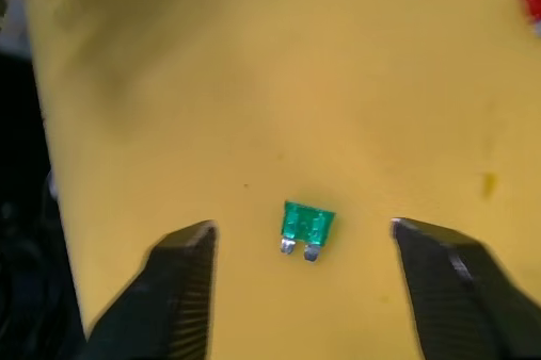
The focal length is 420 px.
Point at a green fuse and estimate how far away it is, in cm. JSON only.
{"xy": [305, 223], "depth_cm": 14.8}
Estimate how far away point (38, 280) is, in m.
0.289
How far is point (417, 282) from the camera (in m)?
0.090
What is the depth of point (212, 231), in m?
0.099
